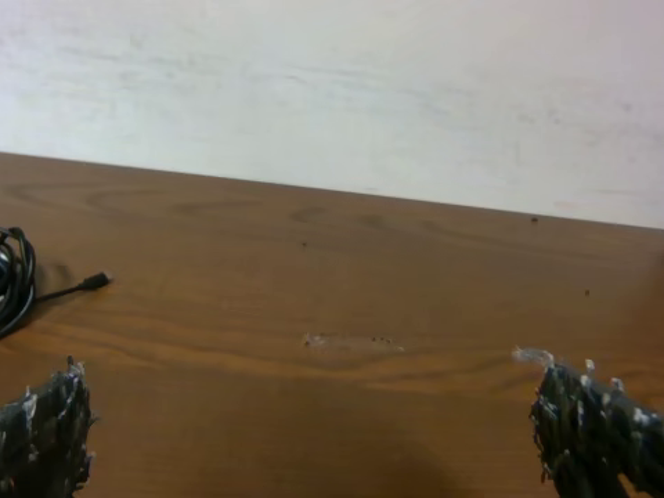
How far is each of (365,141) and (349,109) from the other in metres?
0.047

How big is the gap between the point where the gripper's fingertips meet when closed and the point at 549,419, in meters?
0.049

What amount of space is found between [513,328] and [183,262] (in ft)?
1.016

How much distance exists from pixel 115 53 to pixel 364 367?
0.454 metres

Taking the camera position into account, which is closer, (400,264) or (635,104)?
(400,264)

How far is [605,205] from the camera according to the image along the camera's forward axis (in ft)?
2.123

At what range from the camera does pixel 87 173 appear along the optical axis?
0.541m

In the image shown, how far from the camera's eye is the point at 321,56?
1.722 ft

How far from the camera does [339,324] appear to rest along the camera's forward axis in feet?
1.234

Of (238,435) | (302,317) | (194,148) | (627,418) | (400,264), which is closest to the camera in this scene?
(627,418)

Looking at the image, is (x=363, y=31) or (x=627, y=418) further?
(x=363, y=31)

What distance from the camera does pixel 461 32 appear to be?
0.524 metres

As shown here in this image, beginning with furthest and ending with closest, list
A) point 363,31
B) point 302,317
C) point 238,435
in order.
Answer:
point 363,31
point 302,317
point 238,435

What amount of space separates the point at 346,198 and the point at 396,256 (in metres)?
0.143

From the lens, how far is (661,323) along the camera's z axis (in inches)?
18.28

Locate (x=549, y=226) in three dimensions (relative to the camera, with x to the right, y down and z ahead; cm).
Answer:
(29.7, -3.1, 63.1)

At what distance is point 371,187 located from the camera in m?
0.612

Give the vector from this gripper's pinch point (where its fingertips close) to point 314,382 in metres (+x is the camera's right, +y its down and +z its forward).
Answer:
(-0.006, 0.060, 0.223)

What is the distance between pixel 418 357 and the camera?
0.359 m

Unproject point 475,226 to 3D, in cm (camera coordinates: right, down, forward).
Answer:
(18.4, -2.9, 59.2)

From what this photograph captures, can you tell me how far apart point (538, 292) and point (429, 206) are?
0.644 feet

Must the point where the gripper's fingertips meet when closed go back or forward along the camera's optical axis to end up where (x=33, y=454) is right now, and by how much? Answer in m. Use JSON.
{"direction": "back", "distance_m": 0.018}

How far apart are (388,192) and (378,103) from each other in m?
0.122

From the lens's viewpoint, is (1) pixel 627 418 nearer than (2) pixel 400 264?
Yes

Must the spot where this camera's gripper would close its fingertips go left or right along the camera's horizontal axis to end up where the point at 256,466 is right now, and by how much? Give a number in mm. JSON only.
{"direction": "left", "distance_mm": 37}

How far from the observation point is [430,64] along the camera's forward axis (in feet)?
1.768

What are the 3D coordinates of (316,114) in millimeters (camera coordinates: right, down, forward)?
(-20, -168, 558)
